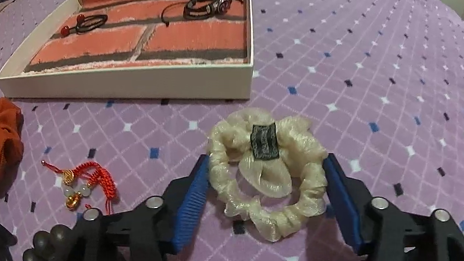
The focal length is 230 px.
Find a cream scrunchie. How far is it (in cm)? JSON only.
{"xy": [302, 154], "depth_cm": 11.5}
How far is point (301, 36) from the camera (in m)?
0.250
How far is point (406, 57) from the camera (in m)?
0.242
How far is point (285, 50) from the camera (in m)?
0.228
